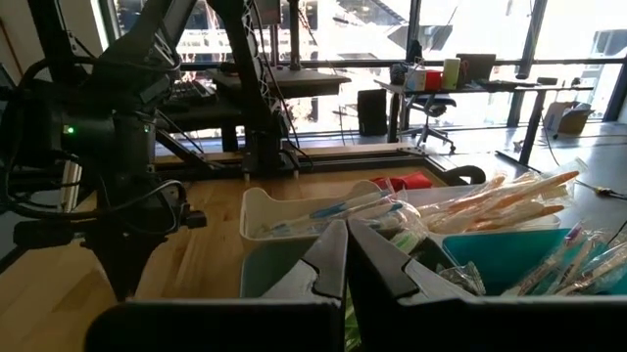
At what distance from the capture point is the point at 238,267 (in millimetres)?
422

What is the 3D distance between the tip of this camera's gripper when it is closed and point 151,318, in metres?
0.081

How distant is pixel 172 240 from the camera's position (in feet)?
1.572

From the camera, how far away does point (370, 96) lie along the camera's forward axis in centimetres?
334.3

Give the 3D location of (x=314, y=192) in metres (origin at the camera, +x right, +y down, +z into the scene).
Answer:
(-0.010, 0.035, 0.632)

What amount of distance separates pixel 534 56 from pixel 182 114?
4154mm

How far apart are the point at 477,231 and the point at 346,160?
405 mm

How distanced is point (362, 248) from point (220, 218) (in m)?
0.493

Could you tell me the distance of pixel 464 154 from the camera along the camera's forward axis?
128.61 inches

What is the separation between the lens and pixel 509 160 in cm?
309.5

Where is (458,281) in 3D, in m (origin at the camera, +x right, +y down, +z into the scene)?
(0.121, 0.094, 0.277)

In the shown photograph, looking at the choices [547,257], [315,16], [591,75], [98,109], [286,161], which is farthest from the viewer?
[591,75]

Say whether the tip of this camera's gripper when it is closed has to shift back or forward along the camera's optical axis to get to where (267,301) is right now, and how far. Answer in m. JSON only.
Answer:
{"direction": "back", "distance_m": 0.075}

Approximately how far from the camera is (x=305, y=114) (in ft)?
11.496

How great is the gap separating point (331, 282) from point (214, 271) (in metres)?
0.393

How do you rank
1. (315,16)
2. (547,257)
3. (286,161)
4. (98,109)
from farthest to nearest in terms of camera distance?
(315,16)
(286,161)
(547,257)
(98,109)

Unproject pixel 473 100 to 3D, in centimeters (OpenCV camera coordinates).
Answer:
(176.5, -85.7, 362.3)

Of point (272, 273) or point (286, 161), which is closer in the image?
point (272, 273)

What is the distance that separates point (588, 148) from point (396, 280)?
4.393 m

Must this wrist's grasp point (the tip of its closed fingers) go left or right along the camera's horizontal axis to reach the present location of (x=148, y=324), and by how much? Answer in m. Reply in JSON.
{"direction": "left", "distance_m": 0.029}

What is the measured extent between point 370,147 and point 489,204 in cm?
45.3

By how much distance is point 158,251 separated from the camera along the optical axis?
17.77 inches

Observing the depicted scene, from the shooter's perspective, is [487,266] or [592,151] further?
[592,151]

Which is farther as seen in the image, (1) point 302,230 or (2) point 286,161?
(2) point 286,161

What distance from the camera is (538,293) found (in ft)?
1.086

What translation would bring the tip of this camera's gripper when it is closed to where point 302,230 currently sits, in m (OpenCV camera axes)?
(-0.035, 0.056, 0.315)

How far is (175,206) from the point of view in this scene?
334 mm
